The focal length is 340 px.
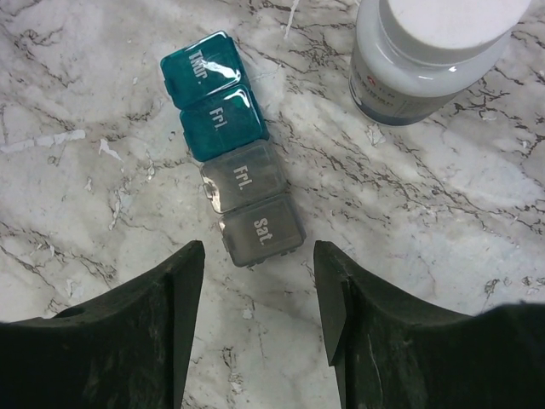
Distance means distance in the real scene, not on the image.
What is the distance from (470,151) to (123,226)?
0.20 meters

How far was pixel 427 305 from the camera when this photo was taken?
77 mm

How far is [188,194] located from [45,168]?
0.323 feet

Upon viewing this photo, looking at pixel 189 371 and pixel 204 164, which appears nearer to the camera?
pixel 204 164

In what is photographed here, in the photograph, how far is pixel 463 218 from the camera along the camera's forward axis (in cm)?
17.2

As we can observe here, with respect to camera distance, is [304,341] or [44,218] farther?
[44,218]

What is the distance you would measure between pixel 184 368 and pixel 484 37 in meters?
0.14

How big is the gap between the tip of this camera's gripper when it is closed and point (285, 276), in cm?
4.8

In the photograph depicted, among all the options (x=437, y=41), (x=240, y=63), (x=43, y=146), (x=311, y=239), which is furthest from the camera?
(x=43, y=146)

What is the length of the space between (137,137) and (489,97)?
0.19 m

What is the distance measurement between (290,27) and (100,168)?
139mm

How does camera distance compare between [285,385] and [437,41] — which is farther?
[285,385]

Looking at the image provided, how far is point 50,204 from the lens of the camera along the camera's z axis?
8.36 inches

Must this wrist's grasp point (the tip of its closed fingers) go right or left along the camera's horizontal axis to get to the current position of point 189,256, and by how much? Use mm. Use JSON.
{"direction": "left", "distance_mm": 24}

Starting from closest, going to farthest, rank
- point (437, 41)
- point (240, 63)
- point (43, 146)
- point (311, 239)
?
point (437, 41) < point (240, 63) < point (311, 239) < point (43, 146)

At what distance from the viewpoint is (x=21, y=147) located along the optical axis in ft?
0.70

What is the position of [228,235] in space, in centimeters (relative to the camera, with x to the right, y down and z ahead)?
(-2.3, 1.5, 16.9)

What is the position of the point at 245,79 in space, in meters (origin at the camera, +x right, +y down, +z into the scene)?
(-0.014, -0.063, 0.167)

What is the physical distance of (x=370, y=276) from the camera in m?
0.10

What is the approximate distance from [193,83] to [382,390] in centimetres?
15.5

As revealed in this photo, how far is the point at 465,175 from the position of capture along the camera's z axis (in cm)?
17.1

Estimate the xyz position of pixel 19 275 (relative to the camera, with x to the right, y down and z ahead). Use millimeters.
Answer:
(-169, 46, 219)

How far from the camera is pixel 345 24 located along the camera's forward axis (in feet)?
0.58

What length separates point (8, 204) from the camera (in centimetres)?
21.8

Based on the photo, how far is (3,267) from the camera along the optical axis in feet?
0.72

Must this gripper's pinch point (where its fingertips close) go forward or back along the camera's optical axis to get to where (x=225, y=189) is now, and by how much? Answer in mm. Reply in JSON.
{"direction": "forward", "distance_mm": 20}

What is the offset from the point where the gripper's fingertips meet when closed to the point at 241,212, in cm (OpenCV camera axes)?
(-0.9, -1.5, 1.9)
